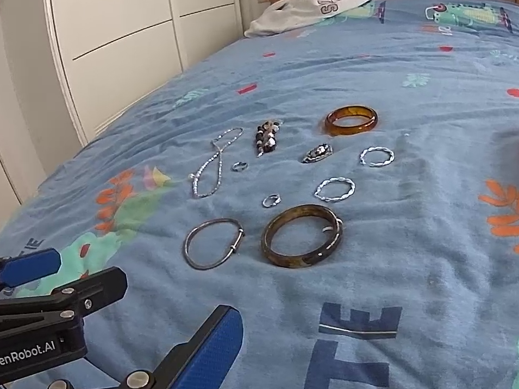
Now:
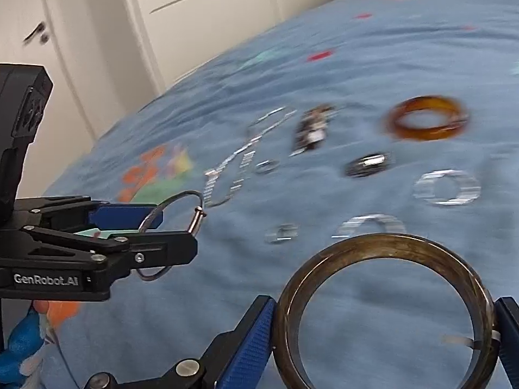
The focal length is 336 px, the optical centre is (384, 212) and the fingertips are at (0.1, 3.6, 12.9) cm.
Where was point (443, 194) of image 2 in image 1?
[376, 160]
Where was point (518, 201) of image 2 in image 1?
[426, 155]
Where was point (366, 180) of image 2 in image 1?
[321, 161]
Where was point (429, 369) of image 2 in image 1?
[399, 243]
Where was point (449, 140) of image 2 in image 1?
[369, 132]
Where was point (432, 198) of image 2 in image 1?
[370, 162]
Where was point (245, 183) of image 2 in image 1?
[226, 179]
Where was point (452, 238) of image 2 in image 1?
[389, 179]
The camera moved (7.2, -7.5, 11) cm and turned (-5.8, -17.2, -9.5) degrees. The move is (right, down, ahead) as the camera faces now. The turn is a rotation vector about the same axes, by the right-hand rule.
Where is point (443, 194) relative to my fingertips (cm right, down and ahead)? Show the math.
Same point in image 1: (376, 160)
Lens distortion: small
Corrected for the turn = (376, 160) rotated by (5.8, 17.2, 9.5) degrees = (492, 129)
Parallax in y = 129 - 194 = -65 px
Pixels from centre = 129 - 212 = -83 px
Depth = (focal length · move down - pixels from centre · move ahead) / parallax = (336 · (-7.5) - (-83) · 11) / (-65) = (-2520 - (-913)) / (-65) = -1607 / (-65) = 24.7 cm
Right of the camera = (x - centre x) · depth / focal length = (443 - 384) · 24.7 / 336 = 4.3 cm
Down from the camera = (y - centre y) · depth / focal length = (194 - 212) · 24.7 / 336 = -1.3 cm
Offset = (right, down, depth) - fingertips = (4.3, -1.3, 24.7) - (0.1, 3.6, 12.9) = (4.2, -4.9, 11.8) cm
Would the fingertips close on that exact spot? no
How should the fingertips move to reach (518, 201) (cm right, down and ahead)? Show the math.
Same point in image 1: (426, 155)
Lens distortion: small
Corrected for the turn = (426, 155) rotated by (5.8, 17.2, 9.5) degrees = (551, 130)
Parallax in y = 130 - 201 = -71 px
Pixels from centre = 130 - 212 = -82 px
Depth = (focal length · move down - pixels from centre · move ahead) / parallax = (336 · (-7.5) - (-82) · 11) / (-71) = (-2520 - (-902)) / (-71) = -1618 / (-71) = 22.8 cm
Right of the camera ≈ 9.6 cm
Down from the camera ≈ -0.7 cm
Offset = (right, down, depth) - fingertips = (9.6, -0.7, 22.8) - (0.1, 3.6, 12.9) = (9.5, -4.3, 9.9) cm
Would the fingertips close on that exact spot? no
